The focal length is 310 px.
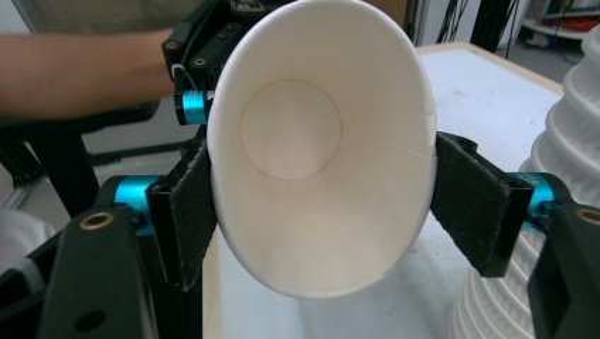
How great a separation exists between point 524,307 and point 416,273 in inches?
4.44

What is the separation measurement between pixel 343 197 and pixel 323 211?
1.2 cm

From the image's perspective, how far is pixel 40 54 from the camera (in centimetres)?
29.7

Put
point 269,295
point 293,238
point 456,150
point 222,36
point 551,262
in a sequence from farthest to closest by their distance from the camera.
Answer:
point 269,295 > point 222,36 > point 293,238 > point 456,150 > point 551,262

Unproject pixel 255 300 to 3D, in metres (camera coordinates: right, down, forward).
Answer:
(-0.034, 0.102, 0.238)

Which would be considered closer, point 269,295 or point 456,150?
point 456,150

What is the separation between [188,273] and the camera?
0.08 metres

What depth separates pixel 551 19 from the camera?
7.830 ft

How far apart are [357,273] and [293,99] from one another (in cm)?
9.3

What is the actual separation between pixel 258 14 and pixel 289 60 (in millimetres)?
62

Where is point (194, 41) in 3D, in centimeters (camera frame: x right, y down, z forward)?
(-5.3, -6.4, 15.3)

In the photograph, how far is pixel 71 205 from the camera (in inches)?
18.11

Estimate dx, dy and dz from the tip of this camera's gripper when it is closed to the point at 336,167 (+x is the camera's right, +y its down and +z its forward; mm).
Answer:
(10, -7, 51)

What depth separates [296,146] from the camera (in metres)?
0.17

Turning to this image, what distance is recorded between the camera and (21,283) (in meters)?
0.06

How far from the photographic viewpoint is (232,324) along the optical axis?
0.737 feet

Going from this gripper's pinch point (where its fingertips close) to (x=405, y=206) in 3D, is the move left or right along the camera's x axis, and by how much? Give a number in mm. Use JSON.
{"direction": "right", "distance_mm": 28}

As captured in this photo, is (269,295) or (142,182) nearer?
(142,182)

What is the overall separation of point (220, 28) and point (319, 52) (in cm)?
7.9

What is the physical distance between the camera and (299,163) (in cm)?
16.7

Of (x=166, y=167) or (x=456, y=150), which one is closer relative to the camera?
(x=456, y=150)

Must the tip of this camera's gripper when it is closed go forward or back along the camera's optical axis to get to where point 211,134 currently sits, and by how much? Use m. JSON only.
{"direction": "back", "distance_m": 0.025}

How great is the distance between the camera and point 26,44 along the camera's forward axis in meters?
0.30

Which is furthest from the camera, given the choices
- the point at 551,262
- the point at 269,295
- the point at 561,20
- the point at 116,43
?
the point at 561,20

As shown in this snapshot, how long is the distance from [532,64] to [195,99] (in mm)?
2640

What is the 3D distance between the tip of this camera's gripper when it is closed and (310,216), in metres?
0.03

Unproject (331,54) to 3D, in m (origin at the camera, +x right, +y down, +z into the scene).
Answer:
(0.012, -0.044, 0.116)
